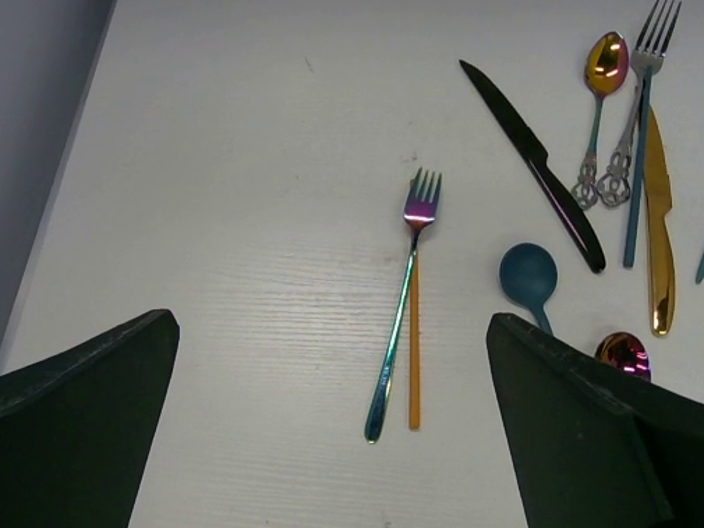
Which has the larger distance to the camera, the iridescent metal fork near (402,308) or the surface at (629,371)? The iridescent metal fork near (402,308)
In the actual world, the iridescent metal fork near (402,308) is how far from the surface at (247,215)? Roughly 14.1 cm
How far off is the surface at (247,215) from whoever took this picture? Roughly 42.5 cm
